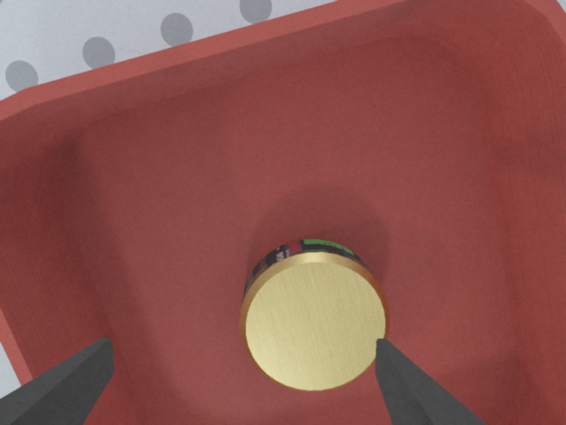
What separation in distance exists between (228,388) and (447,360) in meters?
0.148

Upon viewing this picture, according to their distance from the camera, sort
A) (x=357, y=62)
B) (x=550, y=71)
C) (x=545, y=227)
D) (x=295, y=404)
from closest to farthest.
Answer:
1. (x=550, y=71)
2. (x=545, y=227)
3. (x=357, y=62)
4. (x=295, y=404)

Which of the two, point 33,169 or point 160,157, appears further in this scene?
point 160,157

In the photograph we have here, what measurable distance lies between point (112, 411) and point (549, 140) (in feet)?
0.885

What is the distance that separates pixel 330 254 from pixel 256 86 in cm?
10.3

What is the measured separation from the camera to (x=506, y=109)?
0.649 feet

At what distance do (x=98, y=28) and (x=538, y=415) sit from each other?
0.351m

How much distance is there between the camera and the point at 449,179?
0.756ft

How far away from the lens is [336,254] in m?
0.205

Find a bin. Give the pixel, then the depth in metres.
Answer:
(276, 162), 0.225 metres

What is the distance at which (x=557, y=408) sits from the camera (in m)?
0.224

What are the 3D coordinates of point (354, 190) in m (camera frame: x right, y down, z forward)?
(0.043, -0.014, 0.230)

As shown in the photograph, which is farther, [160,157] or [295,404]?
[295,404]

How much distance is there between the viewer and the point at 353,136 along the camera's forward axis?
0.733ft

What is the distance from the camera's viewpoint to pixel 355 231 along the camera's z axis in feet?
0.772

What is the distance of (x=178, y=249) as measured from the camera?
23.4cm

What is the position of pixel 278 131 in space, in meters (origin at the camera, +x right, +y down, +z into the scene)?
(-0.003, -0.047, 0.221)

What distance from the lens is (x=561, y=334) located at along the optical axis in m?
0.202

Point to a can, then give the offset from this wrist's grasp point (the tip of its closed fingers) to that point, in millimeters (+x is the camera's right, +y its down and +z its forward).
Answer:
(312, 315), offset (27, 15, 98)
